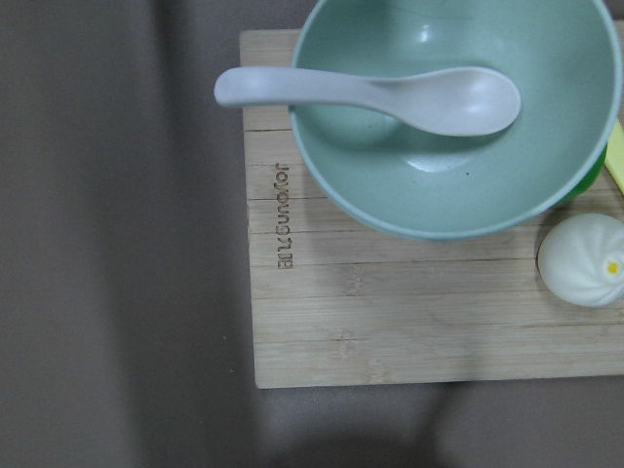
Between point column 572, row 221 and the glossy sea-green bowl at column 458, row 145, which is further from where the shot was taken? Measured from the camera, the farther of the glossy sea-green bowl at column 458, row 145 and point column 572, row 221 is point column 572, row 221.
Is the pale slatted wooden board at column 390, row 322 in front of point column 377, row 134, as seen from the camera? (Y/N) N.
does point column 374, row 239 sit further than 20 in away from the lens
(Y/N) N.
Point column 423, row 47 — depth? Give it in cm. From the viewpoint of this photo, point column 423, row 47 is 23.6 cm away.
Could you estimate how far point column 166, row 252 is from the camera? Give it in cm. The z-distance from the camera to point column 166, row 252 is 31.9 cm.
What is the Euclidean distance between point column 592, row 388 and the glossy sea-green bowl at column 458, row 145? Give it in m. Measured in 3D, the distance from point column 592, row 388 to the glossy sea-green bowl at column 458, row 145 is 0.226 m.
